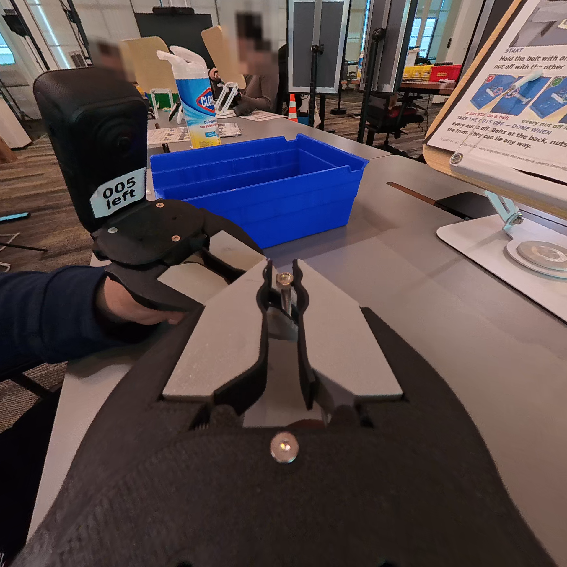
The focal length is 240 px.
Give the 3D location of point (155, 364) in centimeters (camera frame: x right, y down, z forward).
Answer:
(-3.8, 2.4, 7.2)

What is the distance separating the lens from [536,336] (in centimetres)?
23.6

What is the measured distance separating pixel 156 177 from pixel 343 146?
60.6cm

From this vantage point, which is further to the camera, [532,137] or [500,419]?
[532,137]

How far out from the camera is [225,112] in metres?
1.279

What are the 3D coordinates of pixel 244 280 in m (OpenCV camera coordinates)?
(-0.018, -0.002, 0.112)

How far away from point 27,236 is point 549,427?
2.951 m

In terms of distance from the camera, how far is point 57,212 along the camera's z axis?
2276 mm

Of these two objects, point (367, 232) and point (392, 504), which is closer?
point (392, 504)

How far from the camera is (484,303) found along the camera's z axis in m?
0.270

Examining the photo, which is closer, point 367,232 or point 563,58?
point 563,58

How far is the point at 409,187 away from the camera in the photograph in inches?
20.19

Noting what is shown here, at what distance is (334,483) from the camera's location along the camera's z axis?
0.146ft

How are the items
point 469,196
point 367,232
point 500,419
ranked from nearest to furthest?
1. point 500,419
2. point 367,232
3. point 469,196

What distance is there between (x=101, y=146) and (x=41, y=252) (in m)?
2.384

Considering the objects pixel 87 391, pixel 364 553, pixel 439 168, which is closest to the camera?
pixel 364 553

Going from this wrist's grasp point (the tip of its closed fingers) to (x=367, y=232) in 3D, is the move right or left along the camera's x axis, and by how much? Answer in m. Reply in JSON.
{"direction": "right", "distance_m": 0.138}

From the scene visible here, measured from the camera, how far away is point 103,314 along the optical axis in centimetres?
22.0

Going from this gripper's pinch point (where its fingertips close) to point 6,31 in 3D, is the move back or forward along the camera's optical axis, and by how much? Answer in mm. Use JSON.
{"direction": "forward", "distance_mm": 3949}

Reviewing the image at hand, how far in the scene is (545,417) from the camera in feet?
0.605

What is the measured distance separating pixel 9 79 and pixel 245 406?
7.591 metres

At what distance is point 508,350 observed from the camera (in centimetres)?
22.6

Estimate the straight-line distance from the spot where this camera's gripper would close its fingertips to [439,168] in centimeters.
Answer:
28.2

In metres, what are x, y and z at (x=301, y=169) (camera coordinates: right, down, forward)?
(0.037, -0.239, 0.499)

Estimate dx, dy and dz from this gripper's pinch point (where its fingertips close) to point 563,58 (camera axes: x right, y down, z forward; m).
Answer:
(0.260, -0.195, 0.068)

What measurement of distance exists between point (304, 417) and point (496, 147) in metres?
0.330

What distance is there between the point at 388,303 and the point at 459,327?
7.2cm
